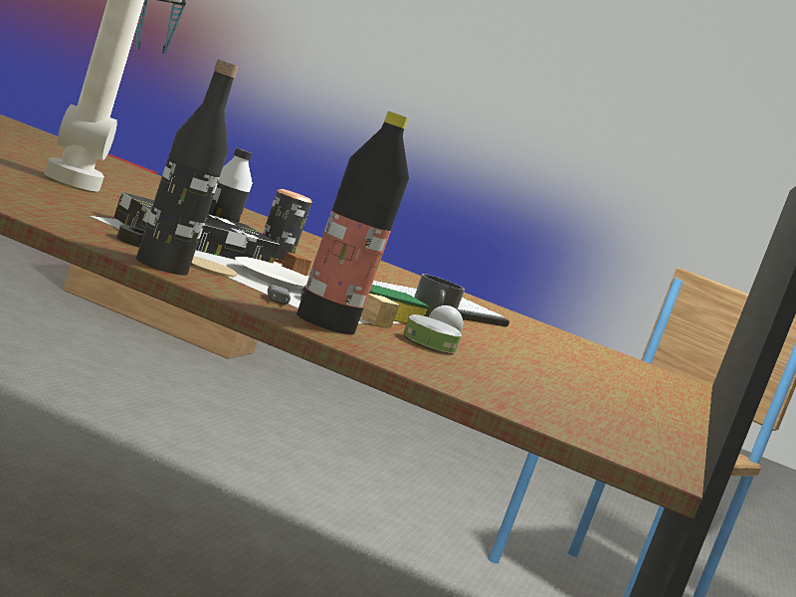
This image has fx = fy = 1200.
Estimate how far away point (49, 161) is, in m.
2.162
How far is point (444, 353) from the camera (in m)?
1.802
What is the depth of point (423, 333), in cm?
178.8
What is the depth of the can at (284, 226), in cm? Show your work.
Actual size ≈ 6.3 cm
Edge pixels: (267, 220), (300, 232)
Size in pixels = √((300 − 267)² + (232 − 220)²) = 35 px
Depth = focal length × actual size / size in pixels = 1200 × 6.3 / 35 = 216.0 cm
